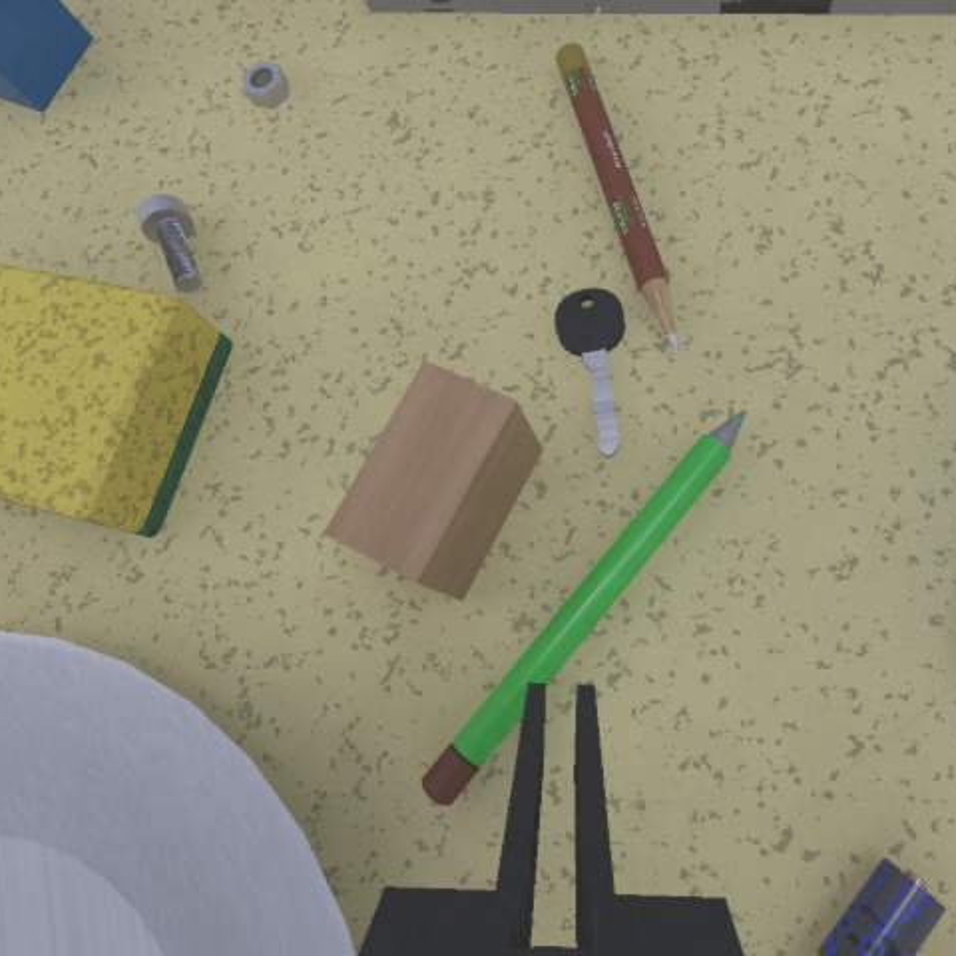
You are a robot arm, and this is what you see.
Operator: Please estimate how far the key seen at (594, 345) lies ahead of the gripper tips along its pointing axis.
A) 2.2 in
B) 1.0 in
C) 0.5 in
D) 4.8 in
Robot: A) 2.2 in
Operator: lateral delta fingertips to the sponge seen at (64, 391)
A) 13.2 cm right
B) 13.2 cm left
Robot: B) 13.2 cm left
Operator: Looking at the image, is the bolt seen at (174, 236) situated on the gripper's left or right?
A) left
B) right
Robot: A) left
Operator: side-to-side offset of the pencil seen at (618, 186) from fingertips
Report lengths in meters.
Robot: 0.016 m right
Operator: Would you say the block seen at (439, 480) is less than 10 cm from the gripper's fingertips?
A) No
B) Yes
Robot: B) Yes
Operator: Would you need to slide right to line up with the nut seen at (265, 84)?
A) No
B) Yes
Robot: A) No
